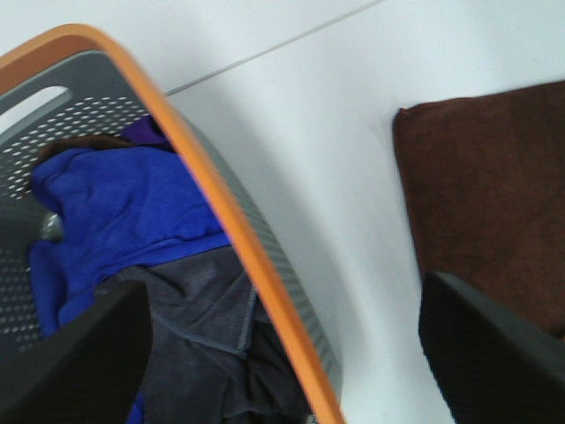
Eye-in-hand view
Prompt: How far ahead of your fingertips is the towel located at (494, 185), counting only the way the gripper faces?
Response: 28.9 cm

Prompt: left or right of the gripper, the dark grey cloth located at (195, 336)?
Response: left

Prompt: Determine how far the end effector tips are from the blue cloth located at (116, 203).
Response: 36.0 cm

